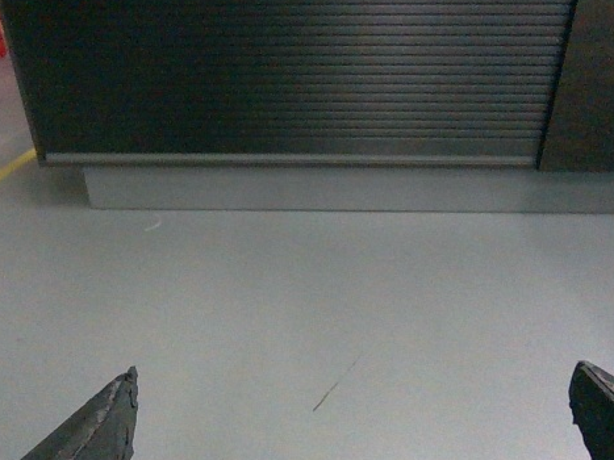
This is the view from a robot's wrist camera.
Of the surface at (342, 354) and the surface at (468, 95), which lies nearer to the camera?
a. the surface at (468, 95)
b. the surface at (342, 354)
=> b
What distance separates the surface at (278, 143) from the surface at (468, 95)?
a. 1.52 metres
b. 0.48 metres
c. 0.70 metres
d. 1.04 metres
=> b
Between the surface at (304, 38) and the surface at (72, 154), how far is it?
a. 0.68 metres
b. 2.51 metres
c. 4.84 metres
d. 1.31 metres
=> a
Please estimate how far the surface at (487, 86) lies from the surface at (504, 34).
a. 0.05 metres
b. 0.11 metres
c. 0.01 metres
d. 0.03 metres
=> b
